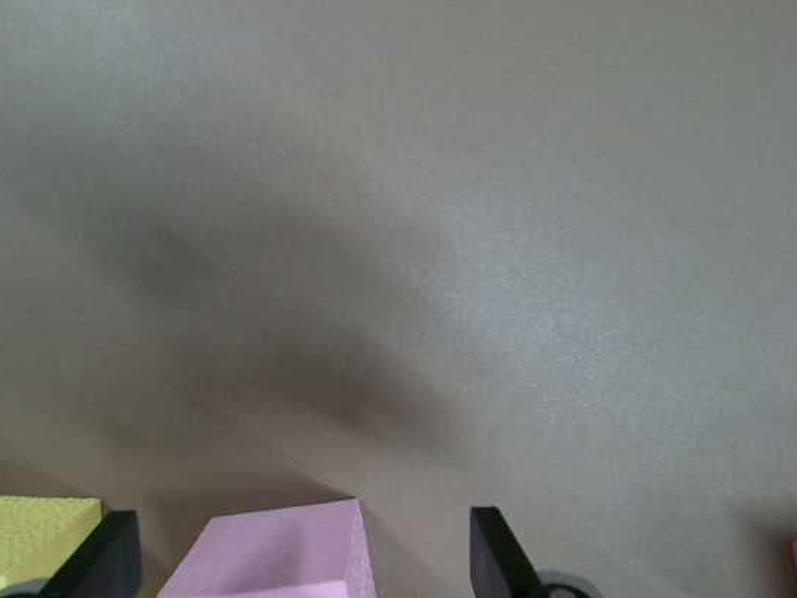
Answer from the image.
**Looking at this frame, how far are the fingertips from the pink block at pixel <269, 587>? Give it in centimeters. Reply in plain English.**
The pink block at pixel <269, 587> sits 2.8 cm from the gripper's fingertips.

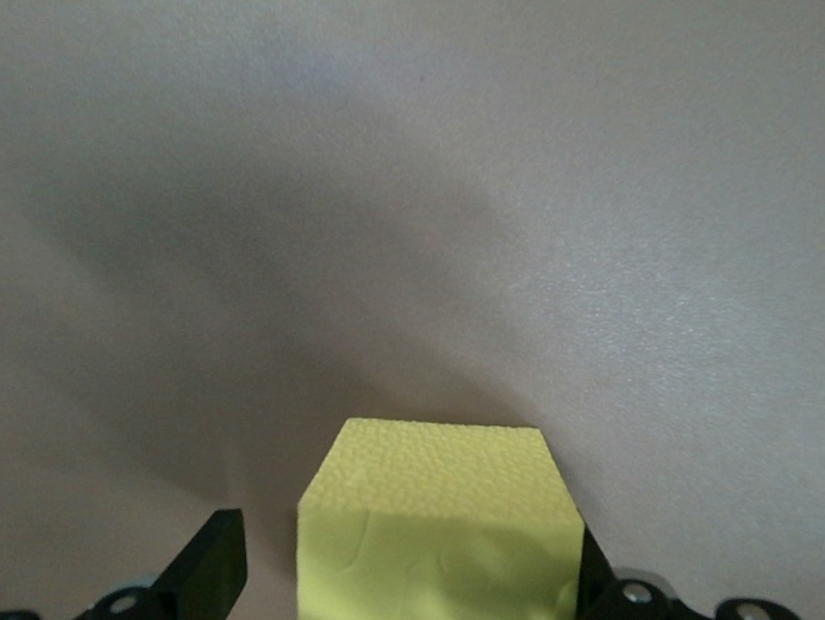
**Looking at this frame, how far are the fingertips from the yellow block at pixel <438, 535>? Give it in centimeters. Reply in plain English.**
The yellow block at pixel <438, 535> sits 5.7 cm from the gripper's fingertips.

